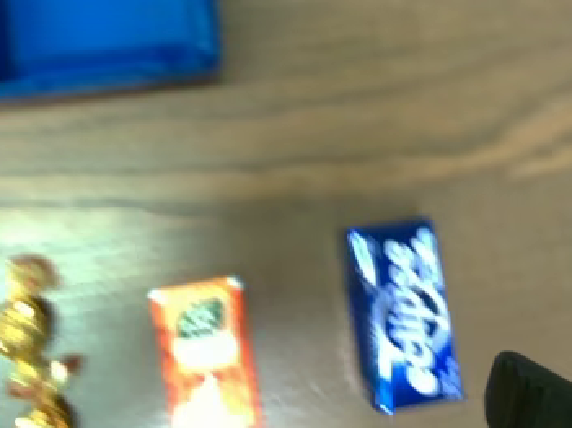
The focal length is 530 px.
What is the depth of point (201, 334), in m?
0.220
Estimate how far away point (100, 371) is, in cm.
23.1
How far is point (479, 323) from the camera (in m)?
0.251
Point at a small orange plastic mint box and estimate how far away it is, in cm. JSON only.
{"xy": [198, 308], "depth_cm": 22.1}
